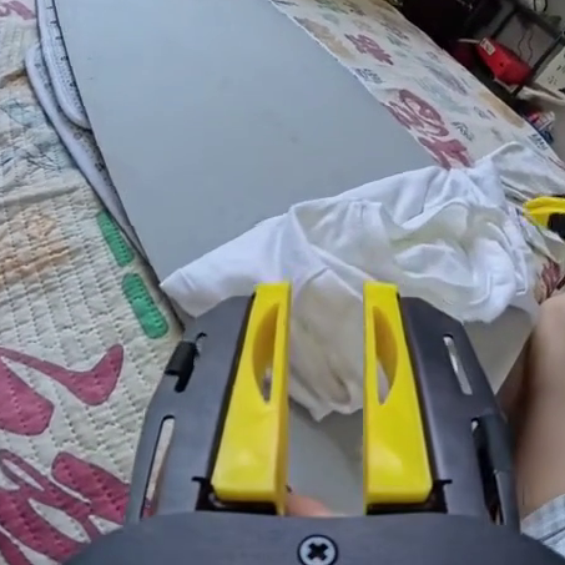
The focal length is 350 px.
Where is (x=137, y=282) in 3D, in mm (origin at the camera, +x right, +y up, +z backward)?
(-109, 0, -255)

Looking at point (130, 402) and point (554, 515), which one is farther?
point (554, 515)

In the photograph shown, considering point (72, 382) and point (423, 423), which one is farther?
point (72, 382)

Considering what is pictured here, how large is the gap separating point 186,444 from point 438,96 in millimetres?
941

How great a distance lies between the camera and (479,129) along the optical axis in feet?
2.474

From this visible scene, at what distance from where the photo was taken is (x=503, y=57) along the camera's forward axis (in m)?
1.471

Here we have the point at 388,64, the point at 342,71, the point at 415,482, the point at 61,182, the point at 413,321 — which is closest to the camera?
the point at 415,482

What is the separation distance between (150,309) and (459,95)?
1021 mm

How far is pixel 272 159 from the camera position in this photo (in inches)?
13.98

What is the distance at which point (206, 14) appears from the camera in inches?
19.96

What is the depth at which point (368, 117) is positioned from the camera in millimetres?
489

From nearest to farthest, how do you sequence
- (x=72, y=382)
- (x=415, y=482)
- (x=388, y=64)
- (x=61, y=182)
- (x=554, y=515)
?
(x=415, y=482), (x=72, y=382), (x=61, y=182), (x=554, y=515), (x=388, y=64)

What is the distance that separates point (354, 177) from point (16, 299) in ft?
1.167

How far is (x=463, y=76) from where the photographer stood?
1.031m

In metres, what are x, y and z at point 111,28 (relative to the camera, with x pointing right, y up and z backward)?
(-0.257, 0.359, -0.396)

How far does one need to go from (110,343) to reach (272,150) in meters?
0.253

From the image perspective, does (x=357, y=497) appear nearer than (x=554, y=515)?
Yes

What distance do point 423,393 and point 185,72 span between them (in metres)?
0.451

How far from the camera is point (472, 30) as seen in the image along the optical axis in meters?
1.684

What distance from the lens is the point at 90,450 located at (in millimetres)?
182

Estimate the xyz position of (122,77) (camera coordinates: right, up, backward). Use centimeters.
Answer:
(-19.0, 23.1, -34.4)

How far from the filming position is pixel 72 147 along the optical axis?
0.294 m

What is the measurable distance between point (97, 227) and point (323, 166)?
0.243m
